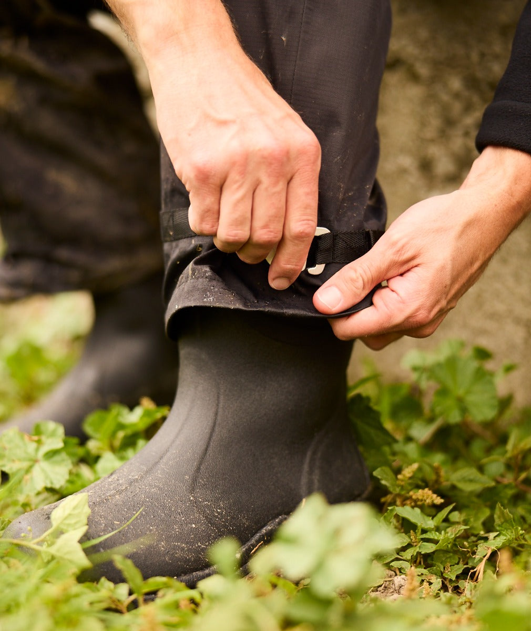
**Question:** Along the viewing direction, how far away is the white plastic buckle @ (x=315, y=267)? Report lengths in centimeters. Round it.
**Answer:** 57 cm

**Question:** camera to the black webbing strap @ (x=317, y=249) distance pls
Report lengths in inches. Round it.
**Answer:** 22 in

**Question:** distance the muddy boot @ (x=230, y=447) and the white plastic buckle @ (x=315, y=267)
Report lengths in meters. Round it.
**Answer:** 0.13 m

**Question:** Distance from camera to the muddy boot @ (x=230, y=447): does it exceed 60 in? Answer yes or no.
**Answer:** no

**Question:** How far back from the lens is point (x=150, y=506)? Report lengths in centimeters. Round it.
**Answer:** 55 cm

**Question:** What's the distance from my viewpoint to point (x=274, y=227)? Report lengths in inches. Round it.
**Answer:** 21 in

